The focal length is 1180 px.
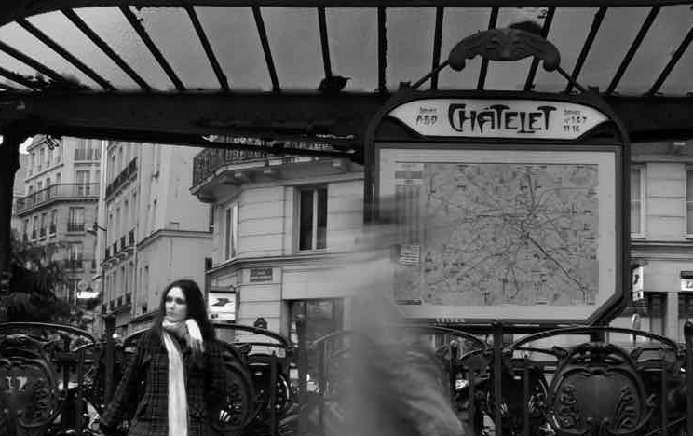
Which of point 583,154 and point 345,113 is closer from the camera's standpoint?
point 583,154

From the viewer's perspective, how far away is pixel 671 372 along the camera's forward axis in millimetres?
7801

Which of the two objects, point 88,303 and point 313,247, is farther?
point 313,247

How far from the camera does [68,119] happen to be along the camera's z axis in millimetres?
10776

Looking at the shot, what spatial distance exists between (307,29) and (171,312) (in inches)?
134

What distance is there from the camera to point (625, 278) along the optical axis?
8698 mm

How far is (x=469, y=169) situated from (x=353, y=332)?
3732mm

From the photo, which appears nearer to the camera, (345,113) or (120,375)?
(120,375)

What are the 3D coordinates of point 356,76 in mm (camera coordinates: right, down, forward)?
(96, -1313, 11053)

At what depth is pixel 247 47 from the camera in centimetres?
1023

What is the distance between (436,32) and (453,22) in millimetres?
463

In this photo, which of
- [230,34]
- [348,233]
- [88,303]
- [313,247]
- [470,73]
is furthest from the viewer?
[313,247]

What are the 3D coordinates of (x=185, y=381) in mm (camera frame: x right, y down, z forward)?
(-1015, 1037, 7497)

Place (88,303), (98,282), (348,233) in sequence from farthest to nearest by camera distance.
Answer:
(98,282), (88,303), (348,233)

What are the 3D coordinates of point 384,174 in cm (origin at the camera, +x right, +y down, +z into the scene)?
(29, -32, 885)

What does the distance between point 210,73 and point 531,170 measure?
3.41 m

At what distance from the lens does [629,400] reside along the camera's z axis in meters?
7.59

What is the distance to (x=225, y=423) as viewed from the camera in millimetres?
7805

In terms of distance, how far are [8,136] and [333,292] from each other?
19.7ft

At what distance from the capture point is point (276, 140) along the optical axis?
39.6 feet

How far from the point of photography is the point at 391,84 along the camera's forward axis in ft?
36.8

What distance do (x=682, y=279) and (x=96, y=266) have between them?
172 ft

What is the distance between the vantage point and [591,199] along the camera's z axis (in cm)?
885
